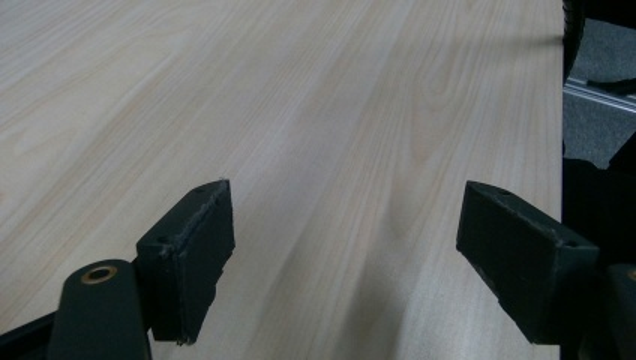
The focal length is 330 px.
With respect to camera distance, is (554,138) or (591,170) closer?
(554,138)

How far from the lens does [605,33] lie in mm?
1243

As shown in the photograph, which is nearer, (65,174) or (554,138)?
(65,174)

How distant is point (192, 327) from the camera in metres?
0.07

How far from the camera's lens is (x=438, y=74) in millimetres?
200

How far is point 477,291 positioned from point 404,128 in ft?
0.29

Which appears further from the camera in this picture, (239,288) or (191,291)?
(239,288)

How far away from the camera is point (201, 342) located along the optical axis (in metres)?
0.12

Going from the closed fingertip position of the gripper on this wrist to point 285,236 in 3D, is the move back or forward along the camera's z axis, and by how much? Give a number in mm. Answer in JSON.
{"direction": "forward", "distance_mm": 29}

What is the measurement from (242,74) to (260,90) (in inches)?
0.71

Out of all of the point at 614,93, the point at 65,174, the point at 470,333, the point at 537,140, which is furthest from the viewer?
the point at 614,93

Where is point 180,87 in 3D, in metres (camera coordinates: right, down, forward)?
(-0.079, -0.053, 0.186)

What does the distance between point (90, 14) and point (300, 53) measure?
0.484 feet

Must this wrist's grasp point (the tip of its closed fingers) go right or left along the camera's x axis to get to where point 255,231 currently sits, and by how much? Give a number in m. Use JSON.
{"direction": "left", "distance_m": 0.037}

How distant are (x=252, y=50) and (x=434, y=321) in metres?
0.18

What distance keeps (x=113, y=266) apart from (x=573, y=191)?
31.4 cm

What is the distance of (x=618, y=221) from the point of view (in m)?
0.24

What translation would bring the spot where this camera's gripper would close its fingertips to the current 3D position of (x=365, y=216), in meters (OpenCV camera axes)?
(0.012, 0.009, 0.035)

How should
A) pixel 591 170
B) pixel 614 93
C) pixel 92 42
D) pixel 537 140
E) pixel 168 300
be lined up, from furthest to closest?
pixel 614 93
pixel 591 170
pixel 92 42
pixel 537 140
pixel 168 300

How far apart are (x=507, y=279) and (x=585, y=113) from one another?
126.6cm

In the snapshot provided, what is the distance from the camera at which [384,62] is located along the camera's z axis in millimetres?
204

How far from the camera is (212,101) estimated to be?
182mm

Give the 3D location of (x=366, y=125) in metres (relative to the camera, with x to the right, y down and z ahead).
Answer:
(0.026, -0.030, 0.177)

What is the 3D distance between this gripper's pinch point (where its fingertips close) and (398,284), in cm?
4.7

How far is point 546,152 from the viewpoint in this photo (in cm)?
17.2

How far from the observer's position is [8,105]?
0.17 m

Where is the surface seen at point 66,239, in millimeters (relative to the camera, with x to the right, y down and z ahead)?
(-107, 25, 138)
